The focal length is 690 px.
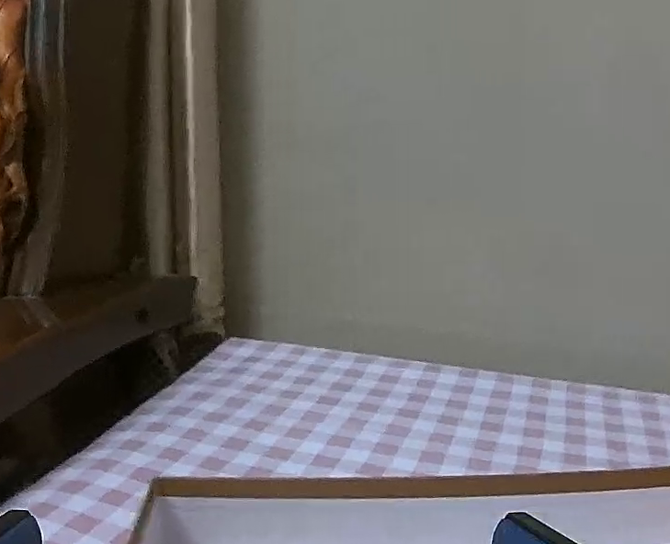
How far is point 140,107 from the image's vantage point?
601 mm

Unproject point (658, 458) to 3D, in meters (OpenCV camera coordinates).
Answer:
(0.219, 0.118, 0.412)

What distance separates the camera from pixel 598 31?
1.731 ft

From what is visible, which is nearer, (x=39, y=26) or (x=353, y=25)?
(x=39, y=26)

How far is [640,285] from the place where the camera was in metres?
0.554

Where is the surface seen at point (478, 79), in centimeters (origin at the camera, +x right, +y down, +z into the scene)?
(12.5, -16.7, 57.1)

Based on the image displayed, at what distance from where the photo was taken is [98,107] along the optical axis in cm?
54.4

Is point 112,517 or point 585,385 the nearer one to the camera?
point 112,517

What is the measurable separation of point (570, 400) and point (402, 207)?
226mm

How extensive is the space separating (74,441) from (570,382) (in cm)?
40.0

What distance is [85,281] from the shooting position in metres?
0.543

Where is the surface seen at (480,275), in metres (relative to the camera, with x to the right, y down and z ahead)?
(0.129, 0.001, 0.602)

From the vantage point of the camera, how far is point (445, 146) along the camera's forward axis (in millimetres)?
592

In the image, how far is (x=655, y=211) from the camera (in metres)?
0.539

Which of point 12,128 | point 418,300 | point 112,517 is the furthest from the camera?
point 418,300

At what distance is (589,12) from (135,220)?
44.5 cm

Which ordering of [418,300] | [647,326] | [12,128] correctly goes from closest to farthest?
[12,128] < [647,326] < [418,300]

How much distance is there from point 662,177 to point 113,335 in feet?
1.518

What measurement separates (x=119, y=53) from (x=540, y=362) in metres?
0.462

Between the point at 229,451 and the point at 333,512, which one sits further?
the point at 229,451

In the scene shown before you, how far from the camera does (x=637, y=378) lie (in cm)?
56.7

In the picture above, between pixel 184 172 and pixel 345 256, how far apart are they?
16.8 centimetres

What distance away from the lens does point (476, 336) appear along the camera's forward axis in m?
0.613
